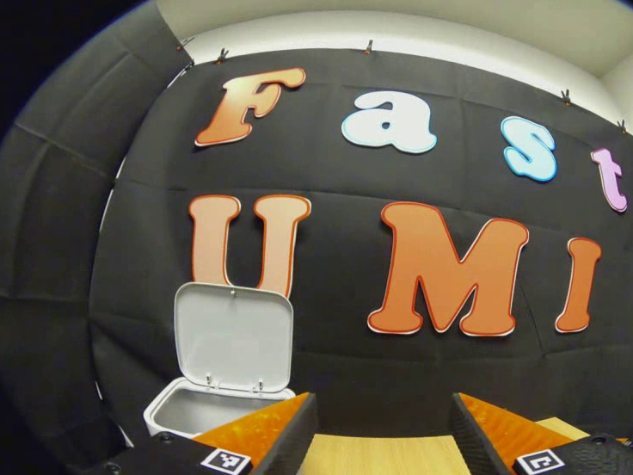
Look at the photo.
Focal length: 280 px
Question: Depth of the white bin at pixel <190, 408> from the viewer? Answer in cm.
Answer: 39.4 centimeters

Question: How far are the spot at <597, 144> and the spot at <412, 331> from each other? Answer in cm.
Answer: 104.0 centimeters

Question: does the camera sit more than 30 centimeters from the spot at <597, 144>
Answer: yes

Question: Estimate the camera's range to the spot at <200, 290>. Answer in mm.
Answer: 432 millimeters

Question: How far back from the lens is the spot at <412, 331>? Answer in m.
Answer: 0.550 meters

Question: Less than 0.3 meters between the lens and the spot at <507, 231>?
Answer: no

